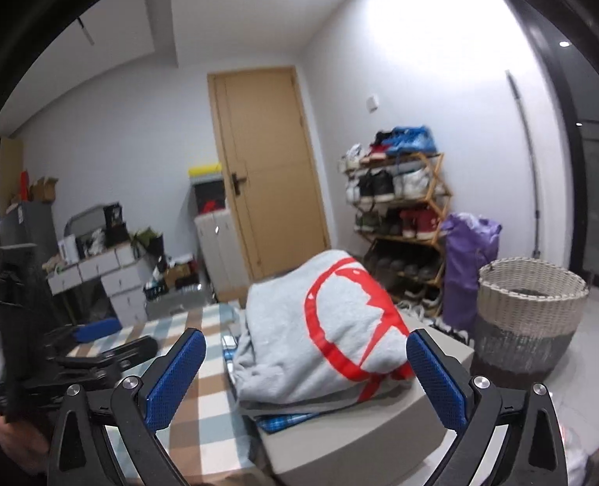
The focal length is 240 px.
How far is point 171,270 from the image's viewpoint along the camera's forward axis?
1.494 meters

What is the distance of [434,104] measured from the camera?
0.943 meters

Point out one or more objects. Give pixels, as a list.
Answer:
- woven basket (529, 316)

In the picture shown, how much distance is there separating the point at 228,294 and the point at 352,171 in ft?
3.906

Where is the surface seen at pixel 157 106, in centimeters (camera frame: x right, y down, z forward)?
(-128.5, -126.3, 164.2)

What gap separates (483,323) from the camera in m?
0.579

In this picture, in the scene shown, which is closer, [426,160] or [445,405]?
[445,405]

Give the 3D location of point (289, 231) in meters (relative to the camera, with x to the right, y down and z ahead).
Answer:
(-0.096, -0.111, 2.330)

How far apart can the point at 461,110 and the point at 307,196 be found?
5.540 feet

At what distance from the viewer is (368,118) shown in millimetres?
1482

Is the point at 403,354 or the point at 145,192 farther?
the point at 145,192

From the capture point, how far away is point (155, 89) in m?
1.594

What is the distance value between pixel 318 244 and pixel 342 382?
2.236 metres

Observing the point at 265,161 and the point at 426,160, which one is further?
the point at 265,161

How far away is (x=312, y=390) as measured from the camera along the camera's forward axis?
0.243 m

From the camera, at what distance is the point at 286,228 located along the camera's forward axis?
2314mm

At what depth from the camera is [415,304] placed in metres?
1.145

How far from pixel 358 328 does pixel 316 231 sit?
218.0cm
